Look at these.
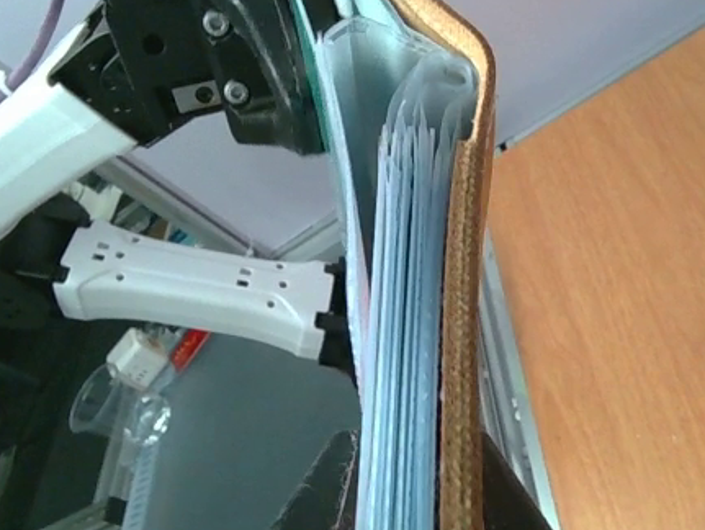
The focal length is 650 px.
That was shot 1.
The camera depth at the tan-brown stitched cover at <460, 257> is 74 mm.
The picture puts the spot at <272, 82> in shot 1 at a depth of 150 mm.
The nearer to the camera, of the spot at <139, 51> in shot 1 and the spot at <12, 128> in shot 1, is the spot at <139, 51> in shot 1.
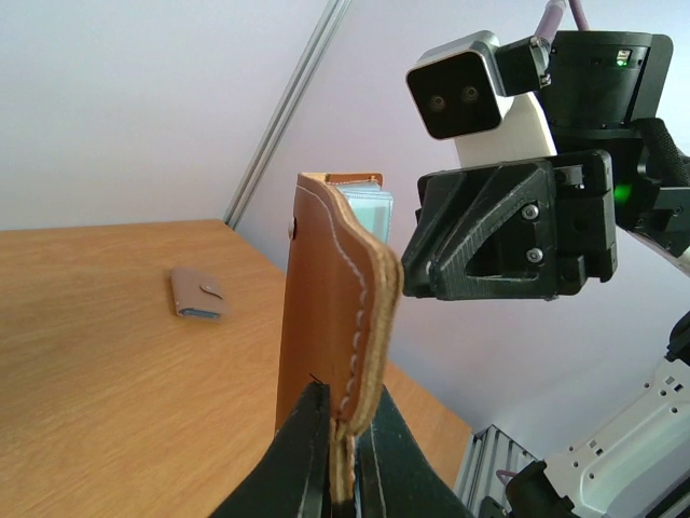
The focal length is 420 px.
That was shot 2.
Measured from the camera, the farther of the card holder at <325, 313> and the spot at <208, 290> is the spot at <208, 290>.
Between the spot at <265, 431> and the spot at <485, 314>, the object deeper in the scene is the spot at <485, 314>.
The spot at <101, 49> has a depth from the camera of 556 mm.
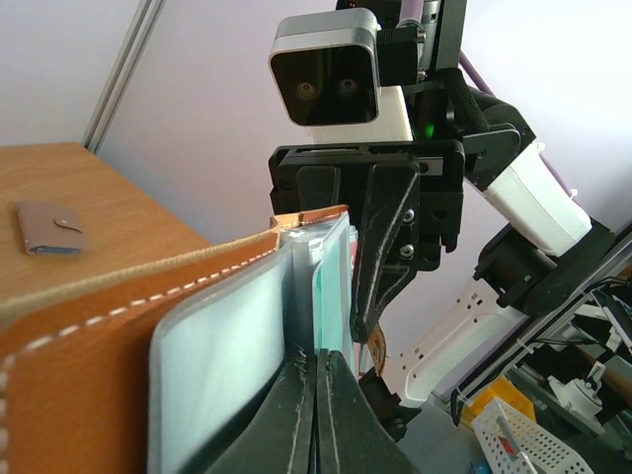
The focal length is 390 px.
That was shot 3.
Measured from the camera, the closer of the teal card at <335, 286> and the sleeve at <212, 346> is the sleeve.
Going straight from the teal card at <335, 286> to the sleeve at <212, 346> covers 55 mm.
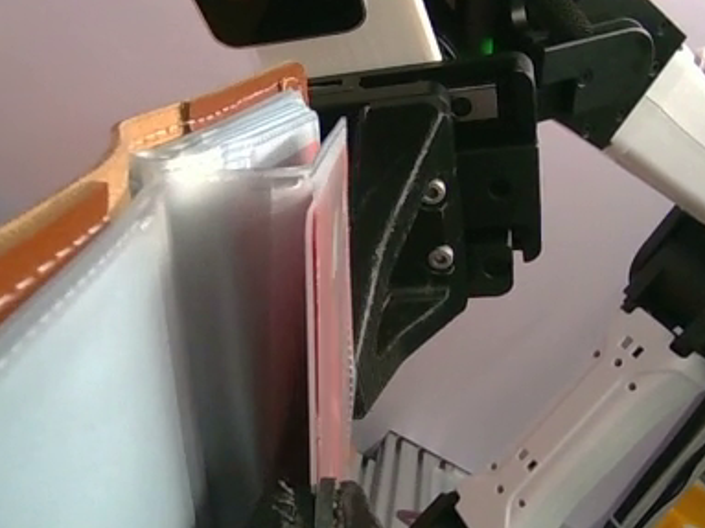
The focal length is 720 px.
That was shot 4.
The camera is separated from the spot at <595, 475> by 494 mm.
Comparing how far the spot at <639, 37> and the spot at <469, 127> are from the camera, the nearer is the spot at <469, 127>.
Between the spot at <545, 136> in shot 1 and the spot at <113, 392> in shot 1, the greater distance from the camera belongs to the spot at <113, 392> in shot 1.
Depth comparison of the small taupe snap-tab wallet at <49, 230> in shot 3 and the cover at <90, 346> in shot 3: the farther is the small taupe snap-tab wallet.
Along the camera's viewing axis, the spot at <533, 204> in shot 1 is 618 mm out.
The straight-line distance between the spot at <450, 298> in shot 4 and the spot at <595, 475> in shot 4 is 351 mm.
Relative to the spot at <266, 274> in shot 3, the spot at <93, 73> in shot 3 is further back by 684 mm.
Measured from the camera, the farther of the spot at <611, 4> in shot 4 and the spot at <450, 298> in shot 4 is the spot at <611, 4> in shot 4.
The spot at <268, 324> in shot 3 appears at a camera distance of 86 mm.
